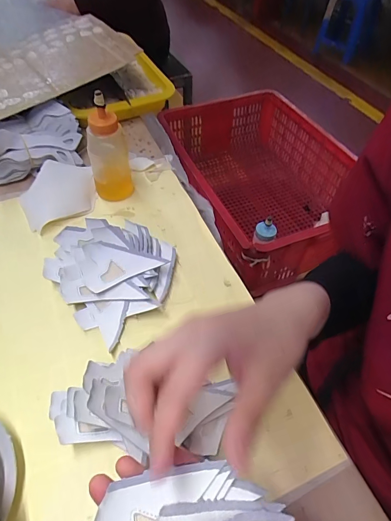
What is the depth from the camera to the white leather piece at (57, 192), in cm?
47.6
